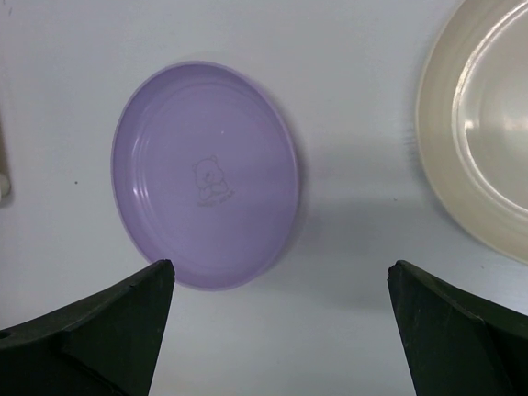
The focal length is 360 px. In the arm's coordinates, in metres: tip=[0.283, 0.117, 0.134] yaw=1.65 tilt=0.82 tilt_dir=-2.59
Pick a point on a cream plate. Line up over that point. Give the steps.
Cream plate: at (495, 105)
Spot straight below the gripper: (365, 216)
Gap right in the picture ≈ 0.083 m
Gap up in the picture ≈ 0.078 m
Picture right, in the arm's axes = (cos(yaw), sin(yaw)) = (cos(1.65), sin(1.65)) = (-0.079, 0.997)
Picture up, in the arm's axes = (-sin(yaw), cos(yaw)) = (-0.997, -0.079)
Move = gap right × picture right + gap up × picture up = 0.083 × (-0.079, 0.997) + 0.078 × (-0.997, -0.079) = (-0.084, 0.077) m
New position = tip + move = (0.283, 0.117) + (-0.084, 0.077) = (0.199, 0.194) m
Length of the move = √((-0.084)² + 0.077²) = 0.114 m
Already lined up (within 0.02 m)? 0.114 ≥ 0.02, so no
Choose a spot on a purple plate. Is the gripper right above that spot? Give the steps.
Purple plate: at (205, 171)
Spot straight below the gripper: (365, 216)
Gap right in the picture ≈ -0.148 m
Gap up in the picture ≈ 0.034 m
Picture right, in the arm's axes = (cos(yaw), sin(yaw)) = (cos(1.65), sin(1.65)) = (-0.079, 0.997)
Picture up, in the arm's axes = (-sin(yaw), cos(yaw)) = (-0.997, -0.079)
Move = gap right × picture right + gap up × picture up = -0.148 × (-0.079, 0.997) + 0.034 × (-0.997, -0.079) = (-0.022, -0.150) m
New position = tip + move = (0.283, 0.117) + (-0.022, -0.150) = (0.261, -0.033) m
Length of the move = √((-0.022)² + (-0.150)²) = 0.152 m
Lined up (within 0.02 m)? 0.152 ≥ 0.02, so no
